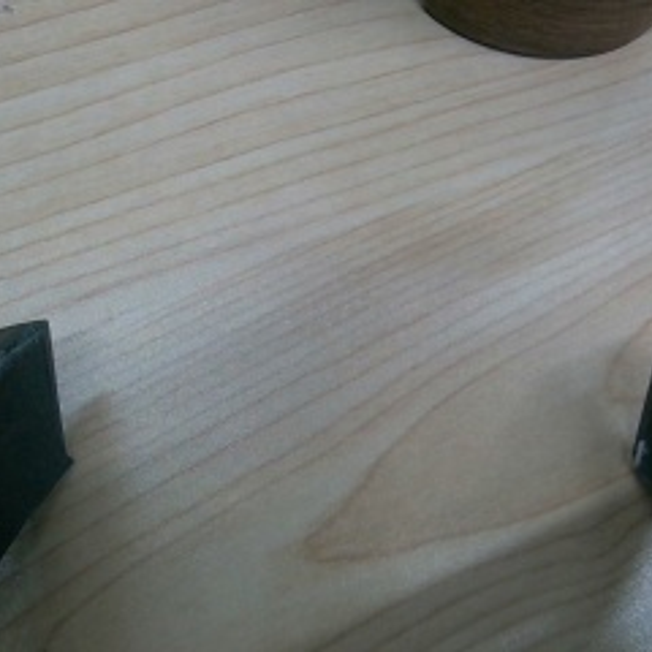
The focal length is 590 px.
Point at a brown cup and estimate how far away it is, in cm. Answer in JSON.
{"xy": [536, 28], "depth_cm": 12.7}
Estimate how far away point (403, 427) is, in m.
0.10
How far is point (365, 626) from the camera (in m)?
0.08
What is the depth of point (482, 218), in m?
0.11
